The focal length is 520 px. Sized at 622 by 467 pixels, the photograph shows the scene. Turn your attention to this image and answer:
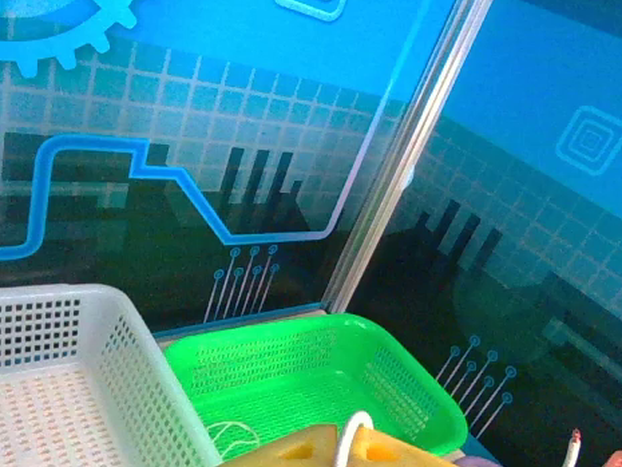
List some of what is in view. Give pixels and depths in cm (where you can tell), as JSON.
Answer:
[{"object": "white cable", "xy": [352, 430]}, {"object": "white basket", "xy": [131, 374], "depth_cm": 60.0}]

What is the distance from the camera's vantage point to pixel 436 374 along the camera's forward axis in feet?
2.869

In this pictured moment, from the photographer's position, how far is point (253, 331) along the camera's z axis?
69.2 centimetres

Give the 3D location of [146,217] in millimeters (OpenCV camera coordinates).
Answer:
(-208, -19, 669)

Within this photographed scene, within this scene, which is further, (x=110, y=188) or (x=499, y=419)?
(x=499, y=419)

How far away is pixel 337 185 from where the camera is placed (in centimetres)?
86.3

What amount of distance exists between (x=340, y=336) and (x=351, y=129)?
32.0cm

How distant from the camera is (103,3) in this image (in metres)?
0.510

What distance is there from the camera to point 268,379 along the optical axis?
2.432 feet

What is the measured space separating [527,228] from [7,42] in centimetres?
66.6

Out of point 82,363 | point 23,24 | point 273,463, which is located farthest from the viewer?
point 82,363

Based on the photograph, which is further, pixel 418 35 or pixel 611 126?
pixel 418 35

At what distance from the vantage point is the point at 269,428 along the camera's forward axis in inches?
26.60

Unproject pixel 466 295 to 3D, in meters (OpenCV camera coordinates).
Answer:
(0.252, 0.100, 0.829)

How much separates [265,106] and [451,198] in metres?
0.342

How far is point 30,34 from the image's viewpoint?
488 millimetres

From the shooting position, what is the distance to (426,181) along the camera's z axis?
0.875 metres

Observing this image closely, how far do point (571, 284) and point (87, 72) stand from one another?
653mm
